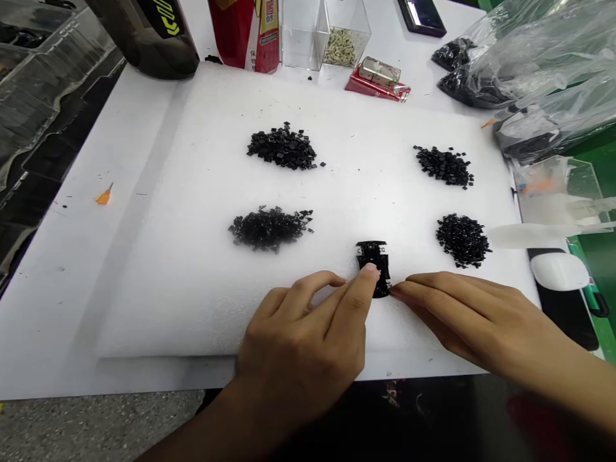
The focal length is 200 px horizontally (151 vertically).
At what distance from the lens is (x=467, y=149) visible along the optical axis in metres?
0.267

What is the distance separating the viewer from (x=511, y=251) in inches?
9.23

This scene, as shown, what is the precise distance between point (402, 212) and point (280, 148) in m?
0.159

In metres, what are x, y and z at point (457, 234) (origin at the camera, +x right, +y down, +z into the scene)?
(0.163, 0.005, 0.214)

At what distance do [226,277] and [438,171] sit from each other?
282 mm

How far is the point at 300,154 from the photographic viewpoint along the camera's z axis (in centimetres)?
21.0

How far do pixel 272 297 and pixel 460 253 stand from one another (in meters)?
0.207

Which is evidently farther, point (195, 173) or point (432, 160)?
point (432, 160)

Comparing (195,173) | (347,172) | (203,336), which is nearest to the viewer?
(203,336)

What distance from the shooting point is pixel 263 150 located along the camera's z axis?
204 millimetres

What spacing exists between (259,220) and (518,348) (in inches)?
8.10

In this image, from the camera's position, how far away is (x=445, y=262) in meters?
0.214

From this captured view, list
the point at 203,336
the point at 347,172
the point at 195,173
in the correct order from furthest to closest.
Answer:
1. the point at 347,172
2. the point at 195,173
3. the point at 203,336

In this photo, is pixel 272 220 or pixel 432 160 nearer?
pixel 272 220

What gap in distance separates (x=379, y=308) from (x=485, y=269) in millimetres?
139

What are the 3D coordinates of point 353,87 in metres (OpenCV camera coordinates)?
(0.063, -0.267, 0.277)

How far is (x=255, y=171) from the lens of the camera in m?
0.205

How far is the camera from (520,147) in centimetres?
26.4

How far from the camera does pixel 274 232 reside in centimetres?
18.0

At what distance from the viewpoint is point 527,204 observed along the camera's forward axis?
0.276 m

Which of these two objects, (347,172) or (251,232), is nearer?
(251,232)

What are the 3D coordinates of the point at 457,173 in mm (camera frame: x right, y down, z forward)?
(186, -94, 243)

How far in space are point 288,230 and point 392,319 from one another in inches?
5.78
